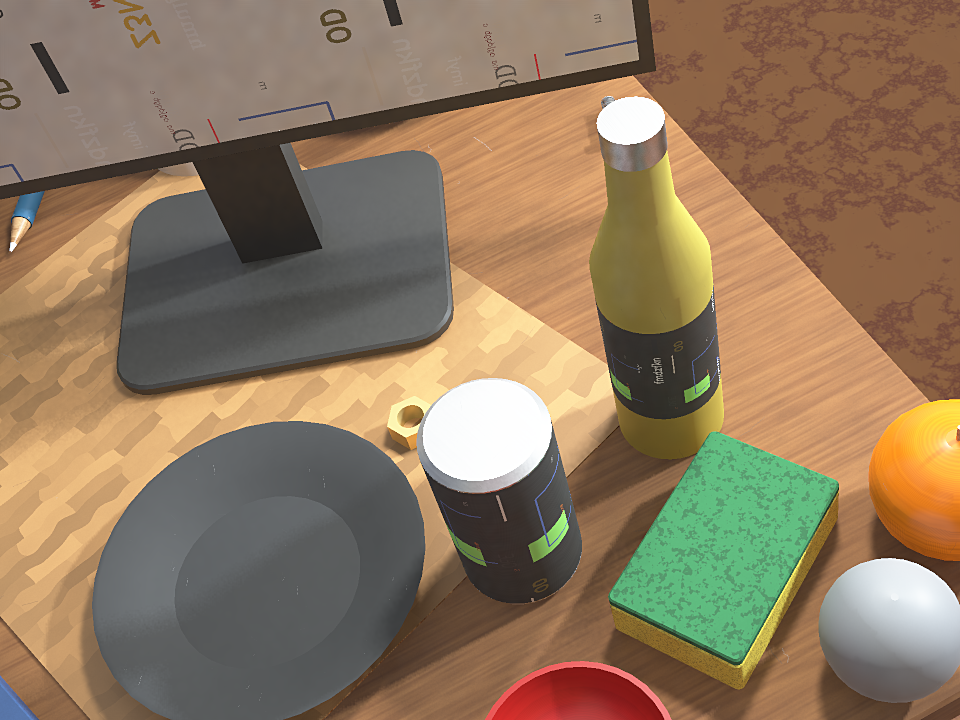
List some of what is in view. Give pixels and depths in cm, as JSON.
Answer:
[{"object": "can", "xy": [501, 489], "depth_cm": 64.2}, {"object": "ball", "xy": [891, 630], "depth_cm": 62.3}]

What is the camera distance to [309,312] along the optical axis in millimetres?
876

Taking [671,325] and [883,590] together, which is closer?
[883,590]

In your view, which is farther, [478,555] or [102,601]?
[102,601]

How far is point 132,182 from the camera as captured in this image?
100.0 cm

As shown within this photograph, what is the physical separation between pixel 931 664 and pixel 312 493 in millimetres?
353

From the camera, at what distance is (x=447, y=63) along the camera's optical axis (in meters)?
0.78

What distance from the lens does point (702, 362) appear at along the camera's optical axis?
0.71 meters

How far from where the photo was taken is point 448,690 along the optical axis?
0.71 meters

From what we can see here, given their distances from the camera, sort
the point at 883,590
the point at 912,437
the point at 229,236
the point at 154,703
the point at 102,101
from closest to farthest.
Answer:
1. the point at 883,590
2. the point at 912,437
3. the point at 154,703
4. the point at 102,101
5. the point at 229,236

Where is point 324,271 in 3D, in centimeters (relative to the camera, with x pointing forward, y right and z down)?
(89.5, -10.1, -5.7)

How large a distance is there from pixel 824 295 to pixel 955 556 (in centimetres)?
20.2

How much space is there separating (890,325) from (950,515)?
1.21m

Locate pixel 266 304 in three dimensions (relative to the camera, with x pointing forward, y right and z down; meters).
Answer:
(0.887, -0.137, -0.036)

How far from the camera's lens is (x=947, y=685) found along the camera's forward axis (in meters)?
0.67

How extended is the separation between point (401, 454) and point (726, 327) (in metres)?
0.21

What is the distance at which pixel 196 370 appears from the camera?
2.836ft

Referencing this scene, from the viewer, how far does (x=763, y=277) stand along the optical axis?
33.03 inches
